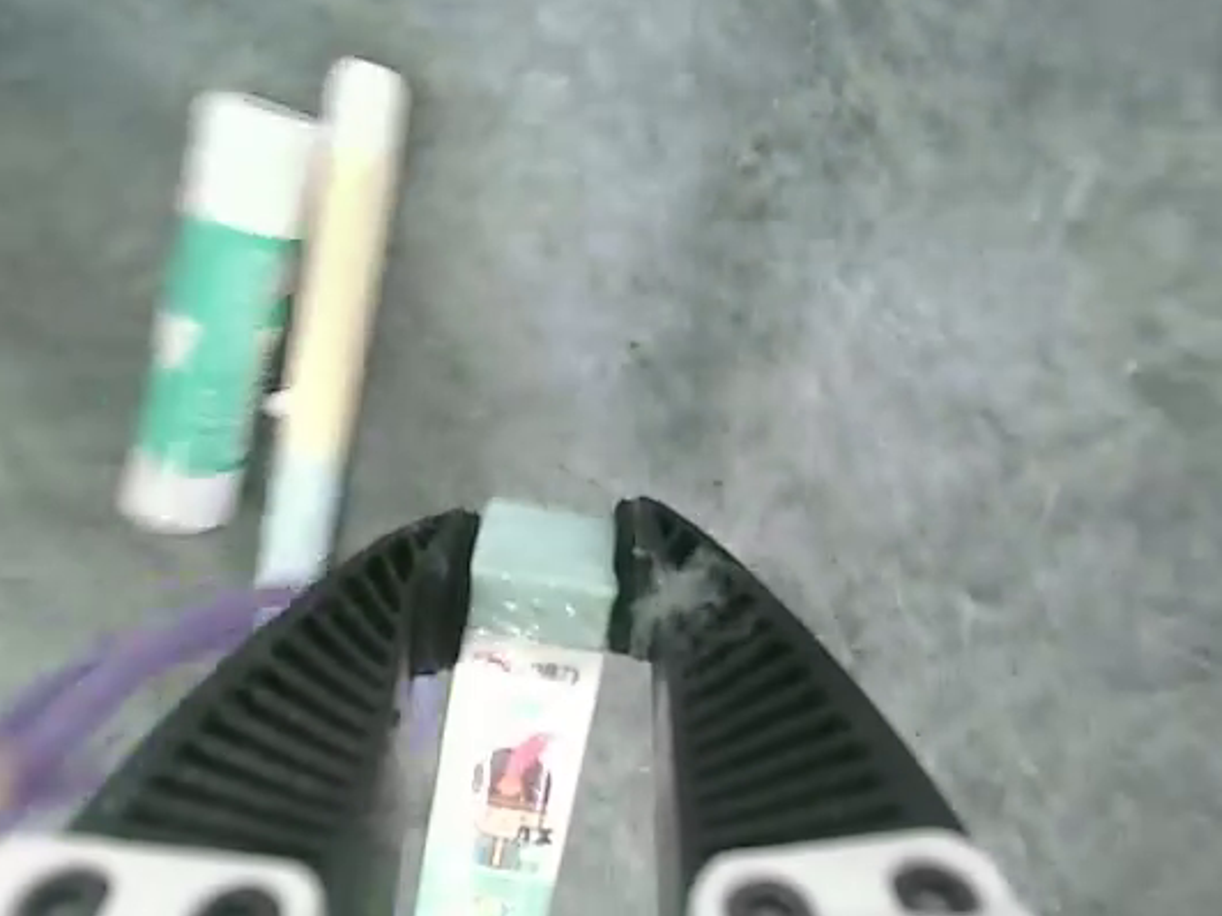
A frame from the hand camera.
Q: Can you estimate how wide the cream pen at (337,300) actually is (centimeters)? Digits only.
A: 1.4
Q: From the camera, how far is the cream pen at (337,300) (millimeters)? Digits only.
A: 189
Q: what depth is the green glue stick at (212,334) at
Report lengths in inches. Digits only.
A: 7.2
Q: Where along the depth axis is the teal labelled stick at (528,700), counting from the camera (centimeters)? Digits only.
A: 12.4
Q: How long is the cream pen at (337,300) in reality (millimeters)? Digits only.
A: 101
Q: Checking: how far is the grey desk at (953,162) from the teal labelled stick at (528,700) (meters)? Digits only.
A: 0.115
